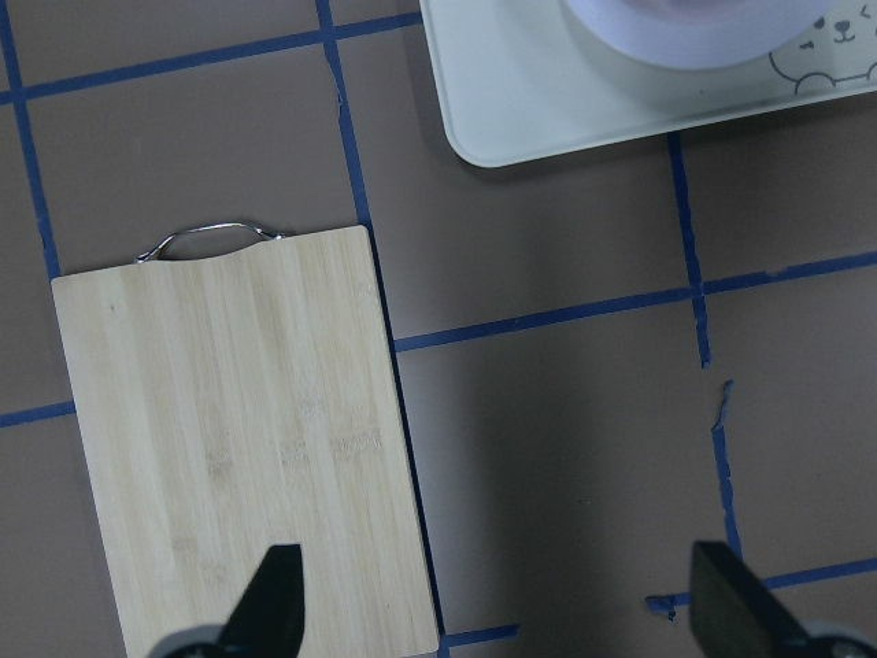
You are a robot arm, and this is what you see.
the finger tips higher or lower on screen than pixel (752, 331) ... lower
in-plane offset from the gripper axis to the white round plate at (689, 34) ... 0.168 m to the right, then 0.241 m up
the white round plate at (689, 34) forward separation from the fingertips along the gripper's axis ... 0.340 m
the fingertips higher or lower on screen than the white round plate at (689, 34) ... lower
